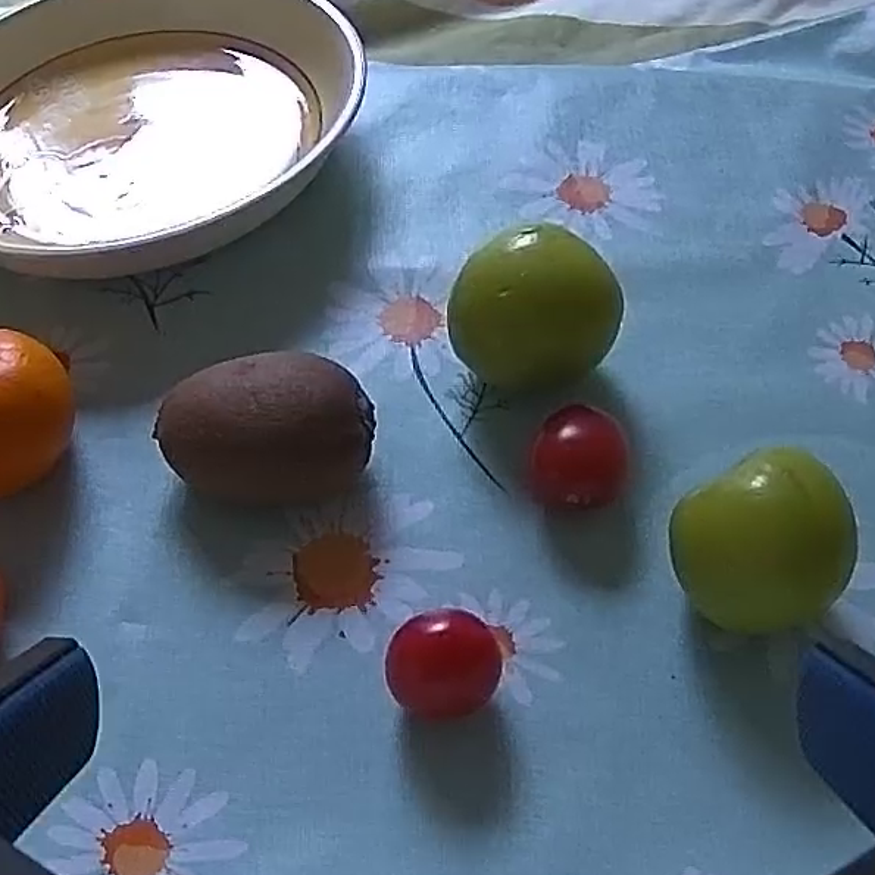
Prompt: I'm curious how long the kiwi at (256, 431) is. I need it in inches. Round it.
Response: 3 in

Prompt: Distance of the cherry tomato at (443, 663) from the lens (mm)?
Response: 280 mm

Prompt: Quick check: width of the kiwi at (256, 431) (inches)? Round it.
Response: 2 in

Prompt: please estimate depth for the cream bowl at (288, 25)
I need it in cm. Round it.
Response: 47 cm

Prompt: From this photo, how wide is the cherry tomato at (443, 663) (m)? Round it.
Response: 0.03 m

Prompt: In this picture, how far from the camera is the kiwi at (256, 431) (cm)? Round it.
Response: 32 cm

